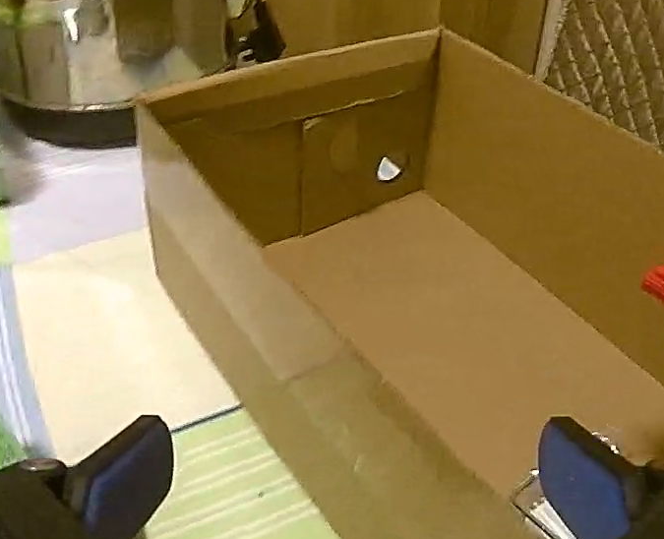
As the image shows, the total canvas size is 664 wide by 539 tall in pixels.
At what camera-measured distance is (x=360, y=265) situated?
0.478 m

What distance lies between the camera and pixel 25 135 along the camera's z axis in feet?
1.932

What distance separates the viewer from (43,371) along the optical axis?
0.394m

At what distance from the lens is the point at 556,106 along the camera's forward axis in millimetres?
402

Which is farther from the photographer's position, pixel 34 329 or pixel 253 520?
pixel 34 329

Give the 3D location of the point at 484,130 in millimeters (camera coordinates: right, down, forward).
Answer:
(98, -90, 463)

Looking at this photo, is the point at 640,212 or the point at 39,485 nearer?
the point at 39,485

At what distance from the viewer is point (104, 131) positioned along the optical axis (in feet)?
1.857

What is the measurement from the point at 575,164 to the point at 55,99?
40.4cm

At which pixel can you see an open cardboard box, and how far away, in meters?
(214,213), 0.309 meters

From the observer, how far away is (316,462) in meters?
0.309

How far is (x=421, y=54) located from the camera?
46.1 centimetres

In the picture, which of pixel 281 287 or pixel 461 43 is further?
pixel 461 43

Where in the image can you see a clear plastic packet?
(528, 495)

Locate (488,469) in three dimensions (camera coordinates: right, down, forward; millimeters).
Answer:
(79, 102, 359)

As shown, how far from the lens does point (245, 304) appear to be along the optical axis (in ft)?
1.032

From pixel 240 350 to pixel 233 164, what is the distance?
13.1 cm

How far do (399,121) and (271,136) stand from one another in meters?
0.100

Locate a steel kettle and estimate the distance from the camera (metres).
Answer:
(116, 8), 0.538 metres

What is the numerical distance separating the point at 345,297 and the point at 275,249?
62 millimetres
